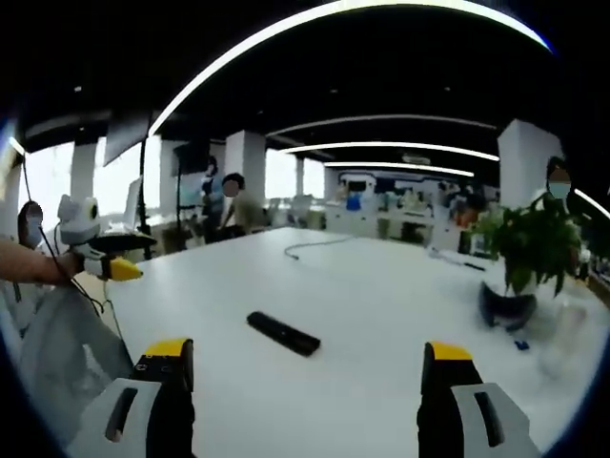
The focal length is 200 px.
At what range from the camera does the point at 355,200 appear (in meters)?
3.48

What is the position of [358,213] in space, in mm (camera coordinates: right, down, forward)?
(812, -497, 3002)

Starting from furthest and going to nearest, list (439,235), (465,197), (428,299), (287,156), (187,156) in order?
1. (287,156)
2. (465,197)
3. (439,235)
4. (187,156)
5. (428,299)

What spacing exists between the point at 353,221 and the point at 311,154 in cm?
364.9

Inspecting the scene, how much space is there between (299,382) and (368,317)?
21.2 cm

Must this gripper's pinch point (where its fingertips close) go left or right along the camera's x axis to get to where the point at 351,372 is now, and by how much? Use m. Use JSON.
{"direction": "right", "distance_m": 0.054}

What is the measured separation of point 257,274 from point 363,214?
2.60 metres

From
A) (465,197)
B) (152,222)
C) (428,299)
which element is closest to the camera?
(428,299)

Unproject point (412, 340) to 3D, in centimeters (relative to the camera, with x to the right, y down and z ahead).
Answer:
(19.4, 17.3, 30.4)

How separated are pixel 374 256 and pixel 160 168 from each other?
4.22 metres

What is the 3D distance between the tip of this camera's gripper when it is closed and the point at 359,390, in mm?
173

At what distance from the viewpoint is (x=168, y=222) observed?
6.125ft

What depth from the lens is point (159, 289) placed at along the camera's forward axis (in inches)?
17.28

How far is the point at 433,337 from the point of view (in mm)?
301

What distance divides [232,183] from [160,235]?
119.5 cm

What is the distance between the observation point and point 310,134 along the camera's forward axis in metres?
4.43

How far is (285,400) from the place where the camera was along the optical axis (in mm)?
198

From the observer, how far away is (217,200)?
248.4 centimetres

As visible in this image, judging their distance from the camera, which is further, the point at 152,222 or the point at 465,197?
the point at 465,197

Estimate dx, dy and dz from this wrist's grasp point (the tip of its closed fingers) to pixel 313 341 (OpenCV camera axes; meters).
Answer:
(0.000, 0.097, 0.169)

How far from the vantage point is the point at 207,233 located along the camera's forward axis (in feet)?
7.45

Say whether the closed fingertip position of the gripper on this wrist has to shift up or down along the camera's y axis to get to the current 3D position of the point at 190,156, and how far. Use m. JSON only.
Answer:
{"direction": "up", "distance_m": 0.920}

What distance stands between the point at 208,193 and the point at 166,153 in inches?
83.97

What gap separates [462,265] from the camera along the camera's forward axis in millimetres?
677

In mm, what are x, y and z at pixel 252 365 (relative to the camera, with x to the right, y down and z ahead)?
(-80, 178, 253)

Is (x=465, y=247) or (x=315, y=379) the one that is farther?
(x=465, y=247)

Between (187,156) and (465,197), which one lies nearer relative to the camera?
(187,156)
